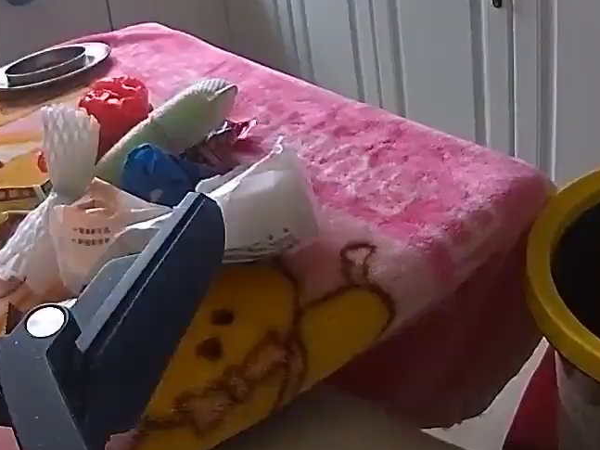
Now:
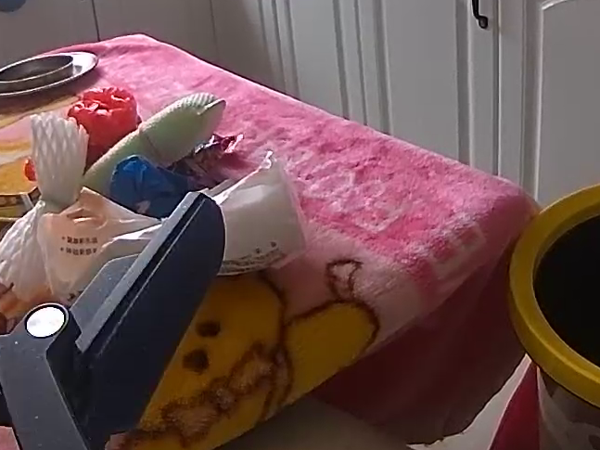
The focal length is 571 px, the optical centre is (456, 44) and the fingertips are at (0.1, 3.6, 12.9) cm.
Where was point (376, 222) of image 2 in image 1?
[390, 205]
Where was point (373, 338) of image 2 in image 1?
[388, 323]
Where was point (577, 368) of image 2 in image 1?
[594, 351]
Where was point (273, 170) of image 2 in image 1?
[284, 155]
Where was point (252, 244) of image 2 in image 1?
[265, 230]
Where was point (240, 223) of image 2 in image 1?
[252, 209]
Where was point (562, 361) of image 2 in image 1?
[579, 343]
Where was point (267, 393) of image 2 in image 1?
[282, 381]
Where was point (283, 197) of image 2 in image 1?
[295, 182]
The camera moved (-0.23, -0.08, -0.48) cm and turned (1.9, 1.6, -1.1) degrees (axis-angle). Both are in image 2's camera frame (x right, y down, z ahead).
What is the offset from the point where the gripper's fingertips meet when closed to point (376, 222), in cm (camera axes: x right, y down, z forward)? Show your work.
In image 1: (390, 205)
Lens distortion: small
Without the rotation = (390, 205) rotated by (-1.9, -1.6, 1.1) degrees = (370, 225)
Disparity in x = 370 - 376 = -6 px, too small to triangulate
Estimated depth: about 37.3 cm
Right of the camera: about -5.5 cm
Down from the camera: about 12.1 cm
From the fingertips = (right, down, depth) - fingertips = (-5.5, 12.1, 37.3) - (0.1, 3.6, 12.9) = (-5.6, 8.5, 24.4) cm
Between the fingers? no
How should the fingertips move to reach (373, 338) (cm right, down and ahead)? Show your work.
In image 1: (388, 323)
Lens distortion: too large to triangulate
Estimated depth: about 29.3 cm
Right of the camera: about -4.8 cm
Down from the camera: about 16.8 cm
From the fingertips = (right, down, depth) - fingertips = (-4.8, 16.8, 29.3) - (0.1, 3.6, 12.9) = (-4.9, 13.2, 16.4) cm
Between the fingers? no
